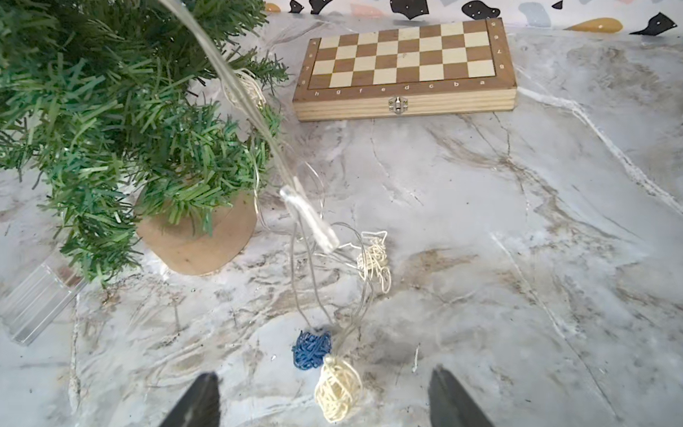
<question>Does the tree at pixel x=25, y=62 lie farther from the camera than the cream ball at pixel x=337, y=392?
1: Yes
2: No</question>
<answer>2</answer>
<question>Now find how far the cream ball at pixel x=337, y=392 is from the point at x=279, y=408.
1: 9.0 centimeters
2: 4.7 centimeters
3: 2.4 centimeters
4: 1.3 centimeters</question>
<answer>2</answer>
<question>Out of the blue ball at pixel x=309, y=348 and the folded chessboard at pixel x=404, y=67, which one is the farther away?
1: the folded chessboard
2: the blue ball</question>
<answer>1</answer>
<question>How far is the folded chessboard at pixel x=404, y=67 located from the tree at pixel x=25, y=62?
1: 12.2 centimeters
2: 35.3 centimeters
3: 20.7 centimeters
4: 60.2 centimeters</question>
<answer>2</answer>
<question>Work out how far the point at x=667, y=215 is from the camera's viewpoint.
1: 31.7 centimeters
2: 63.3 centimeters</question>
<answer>1</answer>
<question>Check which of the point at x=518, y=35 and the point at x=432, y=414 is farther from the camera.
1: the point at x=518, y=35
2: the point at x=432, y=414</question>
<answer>1</answer>
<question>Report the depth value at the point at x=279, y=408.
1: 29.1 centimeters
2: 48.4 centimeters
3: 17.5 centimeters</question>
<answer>1</answer>
